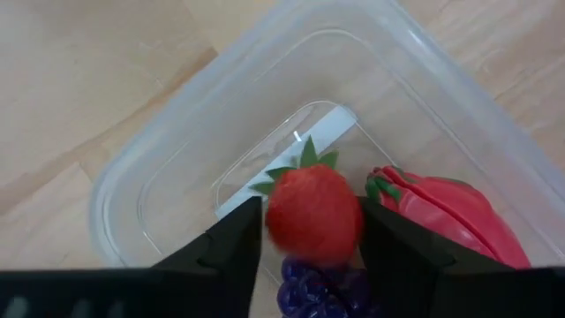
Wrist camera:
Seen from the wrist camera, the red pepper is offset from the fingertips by five centimetres right.
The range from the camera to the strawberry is eight centimetres.
